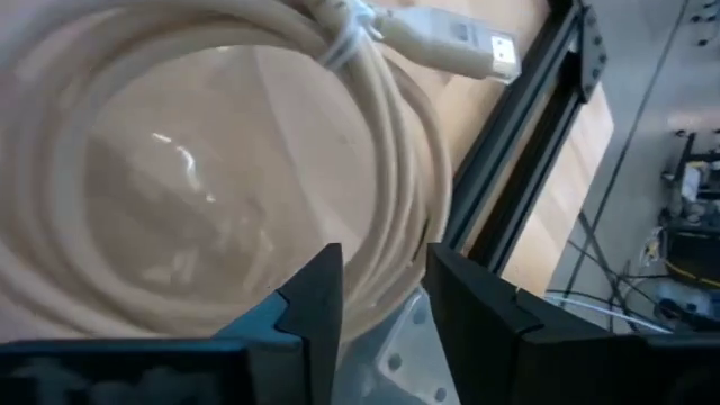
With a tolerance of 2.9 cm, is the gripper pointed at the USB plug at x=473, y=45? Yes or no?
No.
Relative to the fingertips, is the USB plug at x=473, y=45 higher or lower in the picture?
Higher.
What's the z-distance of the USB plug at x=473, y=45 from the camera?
12.0 cm.
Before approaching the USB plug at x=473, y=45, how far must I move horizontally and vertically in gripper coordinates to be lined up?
Right by 2.7 cm / up by 6.1 cm.
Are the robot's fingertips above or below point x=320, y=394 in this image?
Above.
